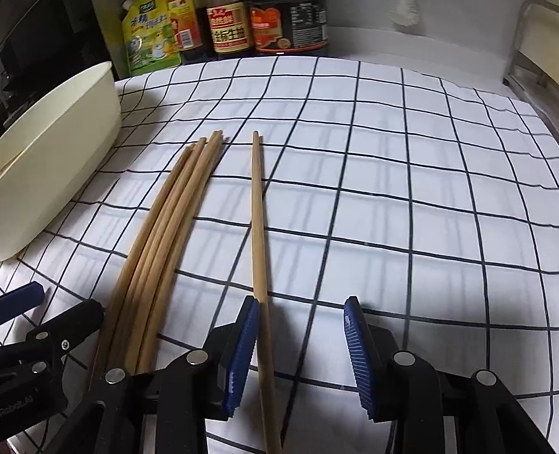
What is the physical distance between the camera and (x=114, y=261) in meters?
0.165

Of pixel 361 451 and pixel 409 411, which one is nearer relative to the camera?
pixel 409 411

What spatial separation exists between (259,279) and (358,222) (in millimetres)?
67

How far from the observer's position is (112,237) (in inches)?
7.05

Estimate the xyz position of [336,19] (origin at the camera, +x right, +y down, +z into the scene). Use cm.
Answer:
(7.8, -31.6, 32.5)

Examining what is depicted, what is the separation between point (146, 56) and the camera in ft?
1.303

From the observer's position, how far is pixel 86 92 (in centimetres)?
18.1

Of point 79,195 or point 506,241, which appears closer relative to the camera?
point 506,241

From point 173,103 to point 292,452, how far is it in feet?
1.140

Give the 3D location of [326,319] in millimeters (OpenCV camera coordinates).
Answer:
(22, 45, 128)

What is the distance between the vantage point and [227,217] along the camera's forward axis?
0.572 ft

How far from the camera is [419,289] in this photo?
12.9cm

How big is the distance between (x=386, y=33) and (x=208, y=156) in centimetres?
33.1

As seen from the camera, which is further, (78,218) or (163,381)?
(78,218)

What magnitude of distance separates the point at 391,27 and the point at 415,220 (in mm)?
342

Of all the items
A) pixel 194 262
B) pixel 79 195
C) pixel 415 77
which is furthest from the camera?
pixel 415 77

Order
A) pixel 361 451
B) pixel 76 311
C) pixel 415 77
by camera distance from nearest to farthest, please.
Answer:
pixel 361 451
pixel 76 311
pixel 415 77

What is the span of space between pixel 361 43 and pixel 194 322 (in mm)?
418

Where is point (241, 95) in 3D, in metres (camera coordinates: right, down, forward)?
(-0.043, -0.142, 0.276)

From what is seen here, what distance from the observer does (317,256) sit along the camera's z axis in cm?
15.0

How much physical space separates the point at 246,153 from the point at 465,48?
0.381m

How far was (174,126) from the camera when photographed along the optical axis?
26.0 centimetres

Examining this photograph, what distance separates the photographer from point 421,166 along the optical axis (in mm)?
182
